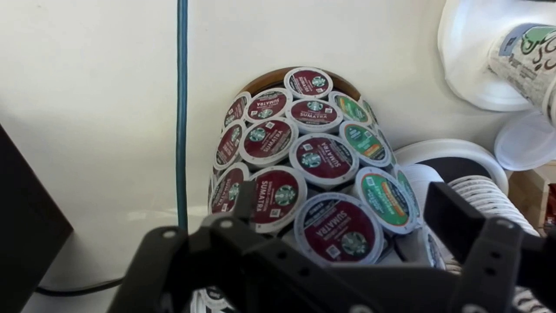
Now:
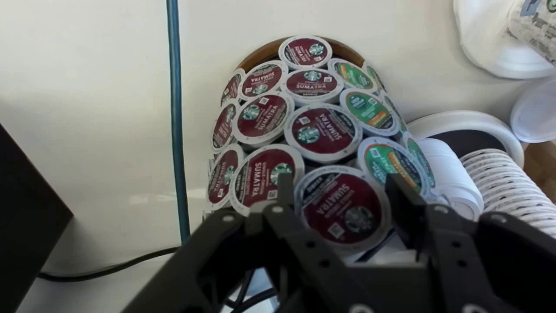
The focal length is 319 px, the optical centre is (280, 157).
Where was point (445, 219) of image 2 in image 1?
on the gripper
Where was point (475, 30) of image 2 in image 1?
[458, 66]
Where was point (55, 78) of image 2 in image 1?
[66, 99]
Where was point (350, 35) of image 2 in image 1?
[344, 68]
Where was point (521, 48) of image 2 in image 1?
[501, 84]
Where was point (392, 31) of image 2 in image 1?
[382, 65]
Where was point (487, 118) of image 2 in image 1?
[472, 146]
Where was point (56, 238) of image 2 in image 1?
[55, 252]
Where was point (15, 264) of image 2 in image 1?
[15, 277]
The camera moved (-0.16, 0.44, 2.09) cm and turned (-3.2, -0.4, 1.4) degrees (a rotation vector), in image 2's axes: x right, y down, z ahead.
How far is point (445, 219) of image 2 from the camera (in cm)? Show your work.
Match in image 1: it moves with the camera, so can't triangulate
Estimated depth ≈ 11.8 cm
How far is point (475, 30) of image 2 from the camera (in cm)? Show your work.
Match in image 1: (458, 66)
Lens distortion: small
Corrected for the turn = (458, 66) rotated by (3.2, 0.4, -1.4) degrees = (462, 42)
Parallax in x = 462 - 475 = -13 px
Pixels from centre = 462 - 280 = 182 px
Depth = (focal length × move right - pixels from centre × move ahead) / parallax = (319 × (-0.16) - 182 × 2.09) / (-13) = (-51.04 - 380.38) / (-13) = -431.42 / (-13) = 33.2 cm
